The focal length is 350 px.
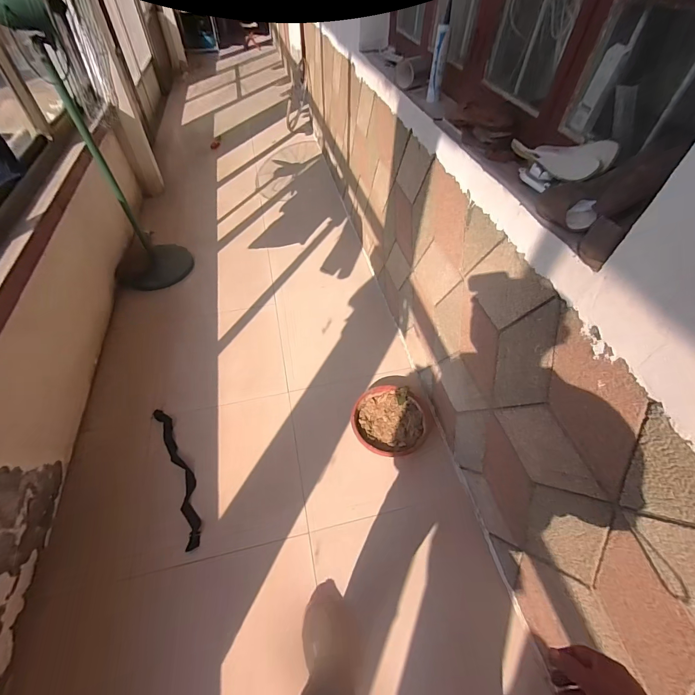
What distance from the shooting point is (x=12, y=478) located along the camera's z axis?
43.25 inches

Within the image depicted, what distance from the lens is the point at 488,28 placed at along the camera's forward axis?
39.71 inches

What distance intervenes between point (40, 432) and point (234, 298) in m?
1.03

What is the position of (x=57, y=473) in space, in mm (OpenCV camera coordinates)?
(-1067, 464, 1283)

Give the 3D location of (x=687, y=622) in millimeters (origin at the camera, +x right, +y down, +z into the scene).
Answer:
(556, 449, 570)

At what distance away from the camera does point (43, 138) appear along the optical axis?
155.4cm

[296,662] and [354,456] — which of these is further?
[354,456]

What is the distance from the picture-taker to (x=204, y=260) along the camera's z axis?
7.033ft

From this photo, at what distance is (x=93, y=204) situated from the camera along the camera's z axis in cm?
169.6

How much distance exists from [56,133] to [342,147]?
4.986ft

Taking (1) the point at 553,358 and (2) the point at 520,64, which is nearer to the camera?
(1) the point at 553,358

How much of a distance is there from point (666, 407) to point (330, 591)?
106.6 centimetres

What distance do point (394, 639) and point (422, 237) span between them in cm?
136.9

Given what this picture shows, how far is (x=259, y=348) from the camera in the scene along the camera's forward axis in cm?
175.2

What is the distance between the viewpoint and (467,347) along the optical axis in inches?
45.15

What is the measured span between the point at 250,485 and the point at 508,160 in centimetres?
136.1

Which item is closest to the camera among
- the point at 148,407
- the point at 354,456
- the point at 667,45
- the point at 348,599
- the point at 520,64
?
the point at 667,45

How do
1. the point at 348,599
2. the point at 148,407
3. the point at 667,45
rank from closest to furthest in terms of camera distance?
the point at 667,45
the point at 348,599
the point at 148,407

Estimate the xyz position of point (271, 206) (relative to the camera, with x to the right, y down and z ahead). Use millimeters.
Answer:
(-554, -1029, 2546)

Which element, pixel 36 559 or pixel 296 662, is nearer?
pixel 296 662

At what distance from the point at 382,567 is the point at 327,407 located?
658mm

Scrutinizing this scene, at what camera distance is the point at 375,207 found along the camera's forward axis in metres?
1.85

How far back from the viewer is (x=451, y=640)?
1.05 metres
